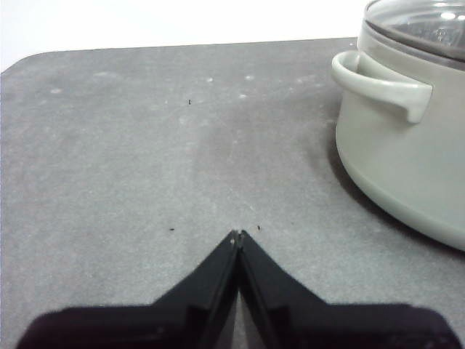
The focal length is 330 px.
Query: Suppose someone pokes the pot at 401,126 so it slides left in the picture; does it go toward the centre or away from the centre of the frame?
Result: Toward the centre.
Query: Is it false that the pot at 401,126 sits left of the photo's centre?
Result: Yes.
